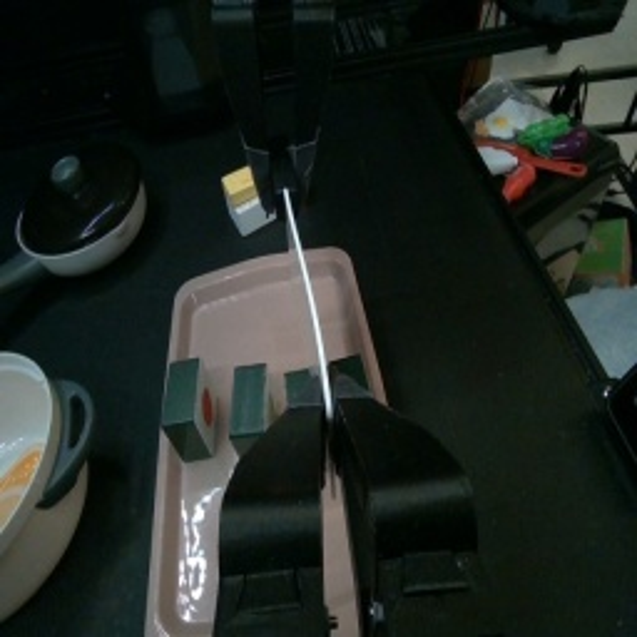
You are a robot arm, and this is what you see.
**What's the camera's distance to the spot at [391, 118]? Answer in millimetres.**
442mm.

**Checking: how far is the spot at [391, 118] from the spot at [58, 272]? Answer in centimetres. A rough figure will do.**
35cm.

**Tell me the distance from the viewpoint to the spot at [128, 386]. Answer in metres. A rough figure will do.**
0.29m.

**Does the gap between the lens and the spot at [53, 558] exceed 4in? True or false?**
True.

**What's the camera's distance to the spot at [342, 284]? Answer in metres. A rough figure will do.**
0.31m.

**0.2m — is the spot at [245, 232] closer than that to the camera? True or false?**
False.

